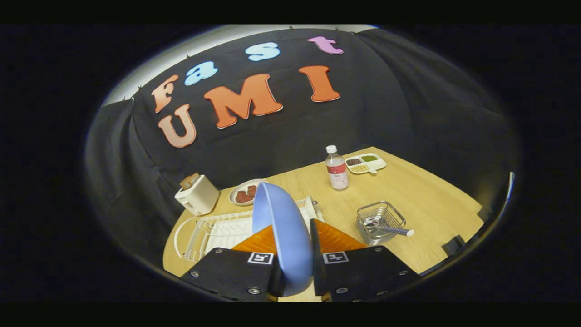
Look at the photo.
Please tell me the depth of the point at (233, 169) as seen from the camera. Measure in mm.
737

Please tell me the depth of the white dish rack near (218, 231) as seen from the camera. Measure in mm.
422

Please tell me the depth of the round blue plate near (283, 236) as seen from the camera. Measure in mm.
95

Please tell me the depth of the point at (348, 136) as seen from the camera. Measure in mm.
714

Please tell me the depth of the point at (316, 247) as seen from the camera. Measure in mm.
94

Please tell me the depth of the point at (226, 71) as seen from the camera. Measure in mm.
498

